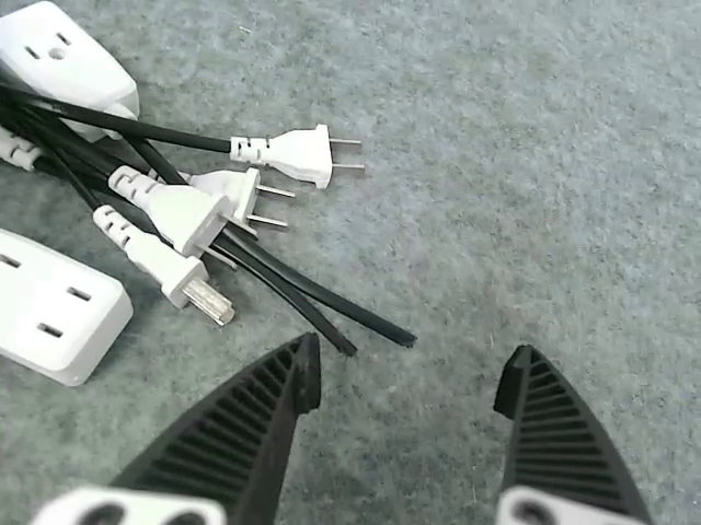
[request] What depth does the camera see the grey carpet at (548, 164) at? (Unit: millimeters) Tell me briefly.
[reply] It's roughly 231mm from the lens.
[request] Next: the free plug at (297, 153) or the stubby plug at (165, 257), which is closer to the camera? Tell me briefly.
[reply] the stubby plug
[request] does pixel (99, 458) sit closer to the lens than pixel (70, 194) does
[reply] Yep.
